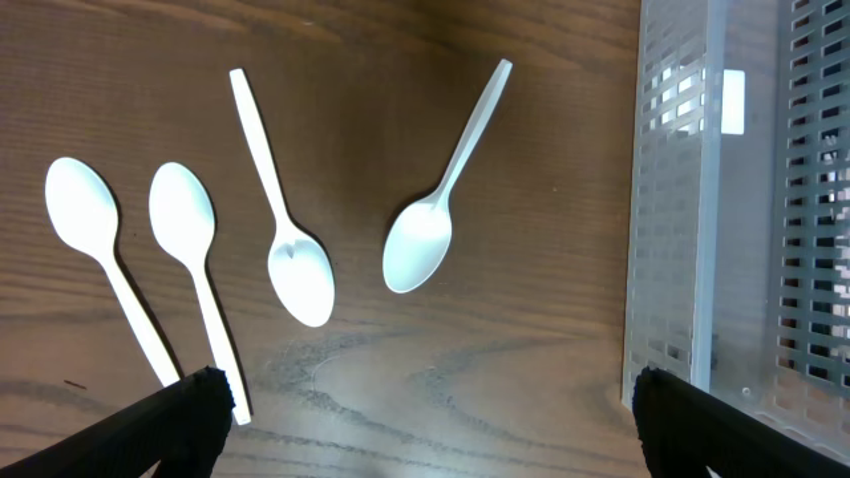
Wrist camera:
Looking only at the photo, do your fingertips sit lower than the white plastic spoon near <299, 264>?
Yes

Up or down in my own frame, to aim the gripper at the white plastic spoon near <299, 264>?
Down

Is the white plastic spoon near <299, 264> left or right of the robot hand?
Left

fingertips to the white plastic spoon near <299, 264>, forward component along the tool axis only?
Roughly 0.167 meters

